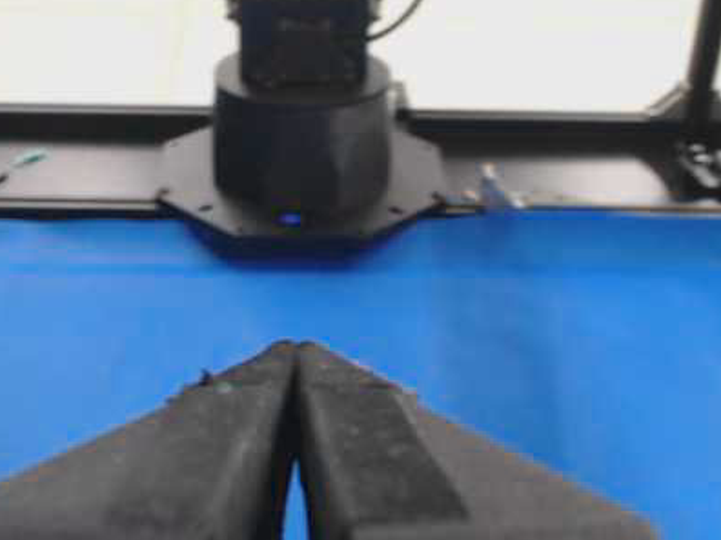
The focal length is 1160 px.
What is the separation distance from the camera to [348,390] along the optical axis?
0.136 m

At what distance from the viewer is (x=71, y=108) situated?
0.928 meters

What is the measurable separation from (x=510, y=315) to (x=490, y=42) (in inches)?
76.83

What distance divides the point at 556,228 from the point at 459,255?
6.7 cm

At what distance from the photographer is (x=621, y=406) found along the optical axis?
638 millimetres

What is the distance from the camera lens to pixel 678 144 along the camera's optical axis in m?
0.946

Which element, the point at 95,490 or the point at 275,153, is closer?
the point at 95,490

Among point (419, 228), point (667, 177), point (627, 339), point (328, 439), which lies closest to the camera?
point (328, 439)

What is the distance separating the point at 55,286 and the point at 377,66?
0.263 meters

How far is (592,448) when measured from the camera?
606 millimetres

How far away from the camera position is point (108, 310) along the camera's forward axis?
0.698 metres

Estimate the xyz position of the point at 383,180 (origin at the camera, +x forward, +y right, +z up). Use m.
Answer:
(0.798, 0.015, 0.061)

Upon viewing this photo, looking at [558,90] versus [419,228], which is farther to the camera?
[558,90]

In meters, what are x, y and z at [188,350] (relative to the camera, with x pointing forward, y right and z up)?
(0.664, -0.099, -0.046)

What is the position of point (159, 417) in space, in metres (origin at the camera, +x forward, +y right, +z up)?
(0.123, -0.022, -0.016)

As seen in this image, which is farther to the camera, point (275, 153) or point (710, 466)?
point (275, 153)

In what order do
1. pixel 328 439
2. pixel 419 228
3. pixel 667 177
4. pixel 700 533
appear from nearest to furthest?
pixel 328 439 < pixel 700 533 < pixel 419 228 < pixel 667 177

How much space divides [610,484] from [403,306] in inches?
7.34

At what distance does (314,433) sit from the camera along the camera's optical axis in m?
0.125

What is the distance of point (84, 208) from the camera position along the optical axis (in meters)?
0.780

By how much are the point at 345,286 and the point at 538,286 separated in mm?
122

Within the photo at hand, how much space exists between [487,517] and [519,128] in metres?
0.867

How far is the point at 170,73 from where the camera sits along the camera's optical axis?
244.5cm
